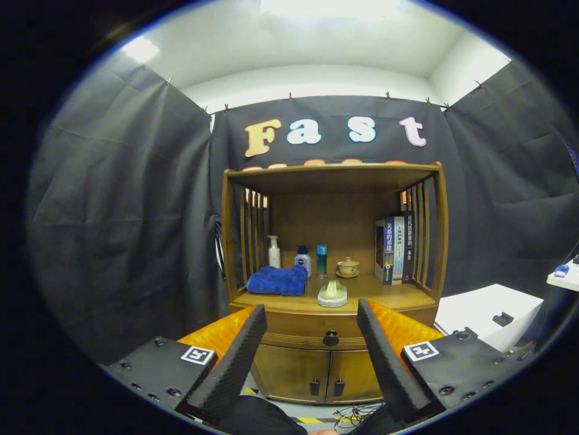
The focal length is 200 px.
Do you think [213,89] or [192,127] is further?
[213,89]

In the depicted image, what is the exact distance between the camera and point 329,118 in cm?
137.4

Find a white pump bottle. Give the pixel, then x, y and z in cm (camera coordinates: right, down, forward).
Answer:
(274, 252), at (-6.2, 15.5, 76.2)

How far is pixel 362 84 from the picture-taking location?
1447mm

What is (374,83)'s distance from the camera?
1.42 metres

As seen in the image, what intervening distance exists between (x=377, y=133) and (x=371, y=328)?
1548 millimetres

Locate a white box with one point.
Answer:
[490,314]

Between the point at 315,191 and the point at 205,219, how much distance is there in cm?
87.4

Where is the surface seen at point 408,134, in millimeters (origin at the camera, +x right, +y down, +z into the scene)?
(892, -755, 1196)

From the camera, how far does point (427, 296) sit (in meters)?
0.41

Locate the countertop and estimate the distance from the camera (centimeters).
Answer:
[391,296], 46.8 centimeters

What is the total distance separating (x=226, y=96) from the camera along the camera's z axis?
1.74 metres

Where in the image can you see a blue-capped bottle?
(302, 260)

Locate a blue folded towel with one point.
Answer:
[277, 281]

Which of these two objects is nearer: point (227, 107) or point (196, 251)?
point (196, 251)

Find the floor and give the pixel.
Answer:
(342,417)

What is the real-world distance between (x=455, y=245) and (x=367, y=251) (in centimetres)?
83.1

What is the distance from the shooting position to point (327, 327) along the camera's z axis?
0.42 m

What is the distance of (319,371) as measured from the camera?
39.0 centimetres

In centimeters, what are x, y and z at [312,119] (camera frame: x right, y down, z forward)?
(15.9, -90.4, 140.8)

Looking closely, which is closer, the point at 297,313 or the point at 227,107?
the point at 297,313

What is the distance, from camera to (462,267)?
0.94m

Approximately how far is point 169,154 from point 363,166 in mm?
1191
